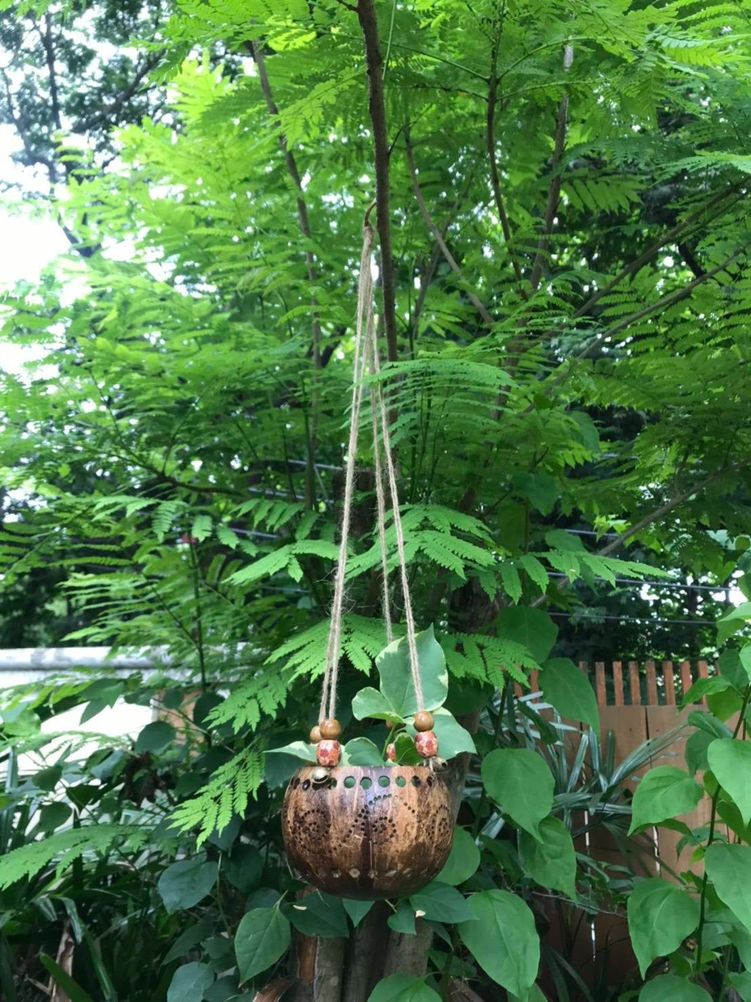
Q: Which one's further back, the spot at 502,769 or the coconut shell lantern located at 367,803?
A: the spot at 502,769
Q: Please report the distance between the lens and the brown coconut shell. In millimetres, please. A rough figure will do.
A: approx. 756 millimetres
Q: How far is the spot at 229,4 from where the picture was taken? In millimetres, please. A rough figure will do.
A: approx. 964 millimetres
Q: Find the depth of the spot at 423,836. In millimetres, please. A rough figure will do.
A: approx. 774 millimetres
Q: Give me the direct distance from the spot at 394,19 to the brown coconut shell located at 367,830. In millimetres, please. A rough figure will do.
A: approx. 775 millimetres
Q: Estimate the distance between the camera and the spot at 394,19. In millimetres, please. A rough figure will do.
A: approx. 1093 millimetres
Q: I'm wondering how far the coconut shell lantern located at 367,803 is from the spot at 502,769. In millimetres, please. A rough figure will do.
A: approx. 349 millimetres
